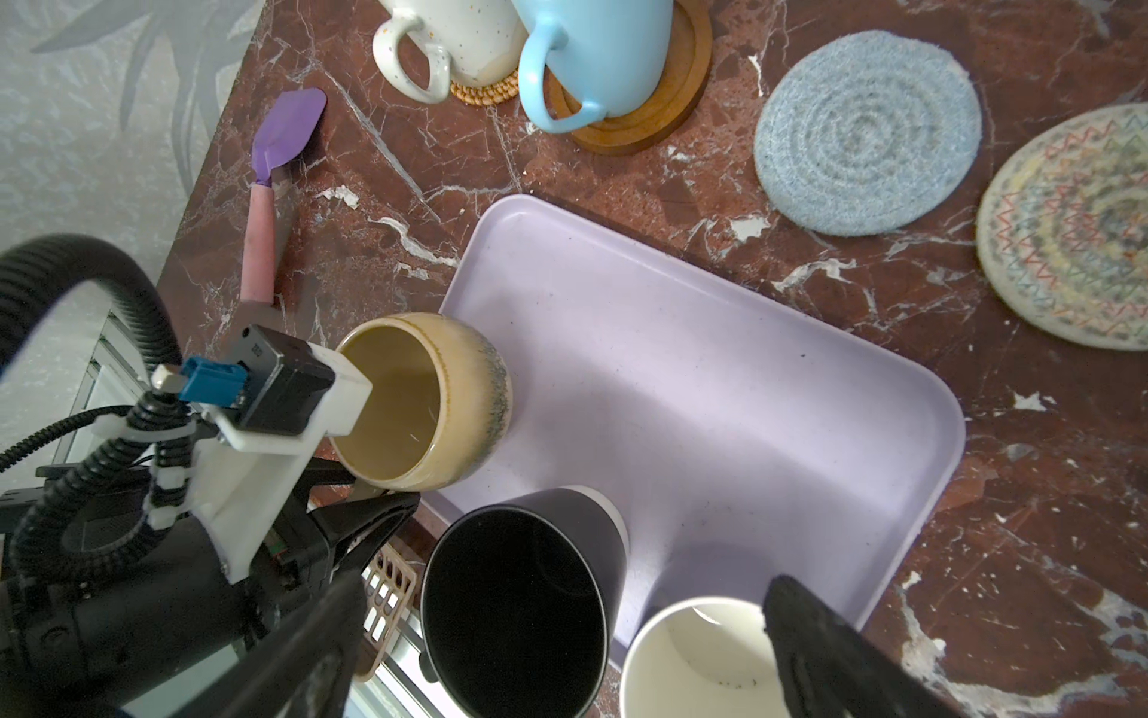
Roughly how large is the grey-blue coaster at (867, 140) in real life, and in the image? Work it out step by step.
Actual size ≈ 10.8 cm
Edges: (824, 46), (909, 221)
Apparent size = √((909 − 824)² + (221 − 46)²) = 195 px
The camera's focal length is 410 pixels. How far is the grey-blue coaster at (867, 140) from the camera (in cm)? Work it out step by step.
Depth = focal length × actual size / apparent size = 410 × 10.8 / 195 = 22.7 cm
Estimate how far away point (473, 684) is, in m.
0.18
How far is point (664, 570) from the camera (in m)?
0.25
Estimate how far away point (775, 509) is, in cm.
23.0
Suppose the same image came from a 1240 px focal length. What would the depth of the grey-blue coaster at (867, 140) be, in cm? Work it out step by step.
Depth = focal length × actual size / apparent size = 1240 × 10.8 / 195 = 68.7 cm
